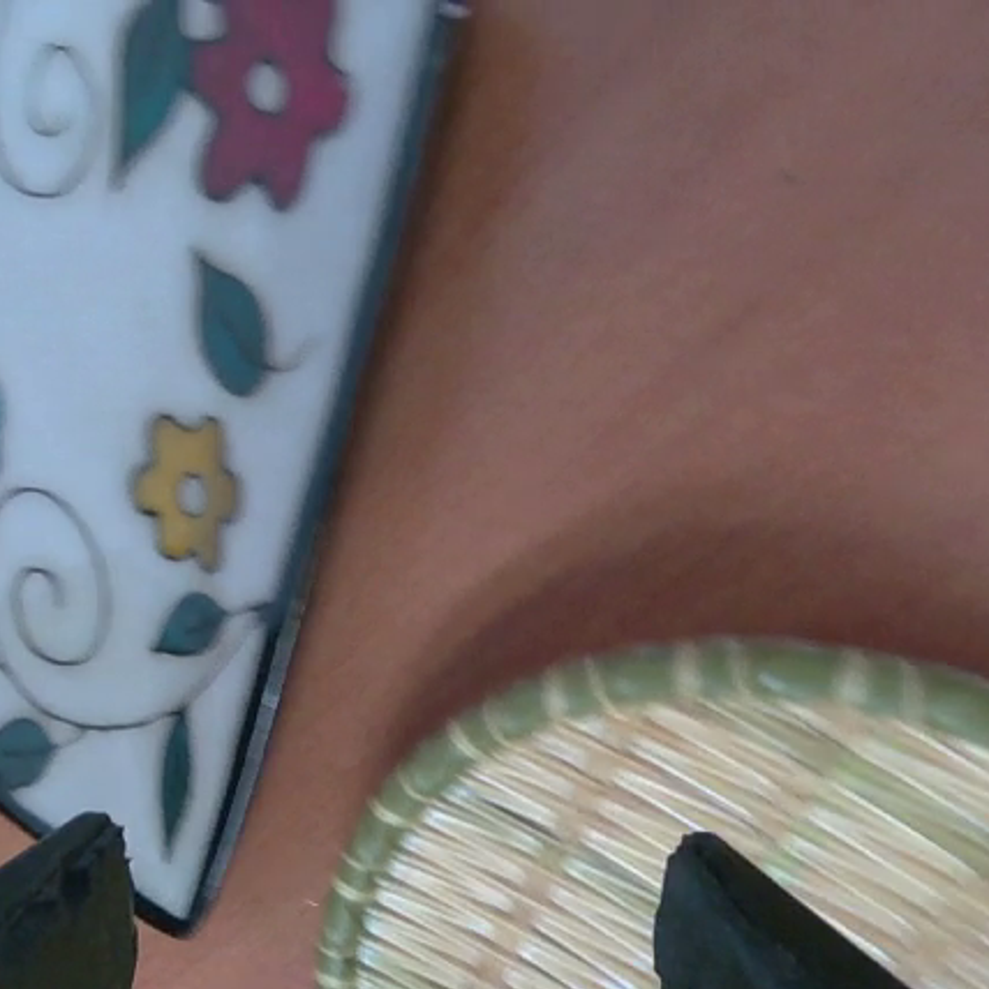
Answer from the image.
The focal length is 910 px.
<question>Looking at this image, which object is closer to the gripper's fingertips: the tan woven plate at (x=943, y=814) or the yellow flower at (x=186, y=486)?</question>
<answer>tan woven plate</answer>
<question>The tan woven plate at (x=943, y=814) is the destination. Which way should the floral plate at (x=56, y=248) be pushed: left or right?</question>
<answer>right</answer>
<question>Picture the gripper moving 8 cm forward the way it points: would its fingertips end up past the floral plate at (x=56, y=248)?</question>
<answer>no</answer>
